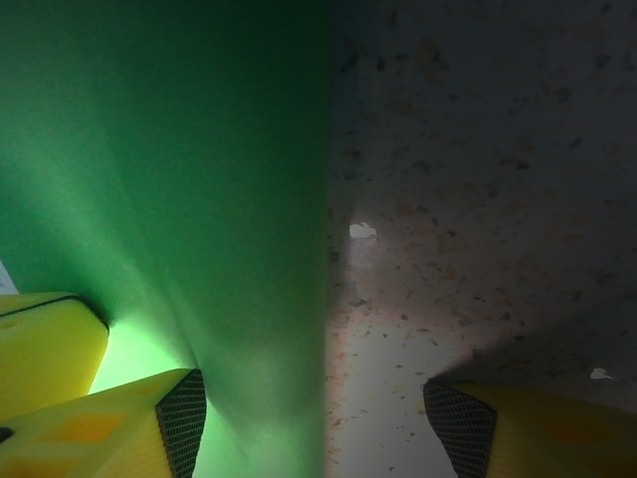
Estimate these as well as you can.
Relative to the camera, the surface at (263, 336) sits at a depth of 8.4 centimeters.
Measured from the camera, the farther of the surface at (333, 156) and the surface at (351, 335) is the surface at (351, 335).
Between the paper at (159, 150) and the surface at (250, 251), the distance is 2.4 centimeters.
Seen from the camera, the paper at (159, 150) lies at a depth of 6.8 centimeters.
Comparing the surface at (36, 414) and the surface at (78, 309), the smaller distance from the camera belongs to the surface at (36, 414).
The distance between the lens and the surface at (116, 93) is 6.4 centimeters.
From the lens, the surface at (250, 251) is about 7.4 centimeters away.
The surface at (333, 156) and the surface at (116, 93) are 3.7 centimeters apart.
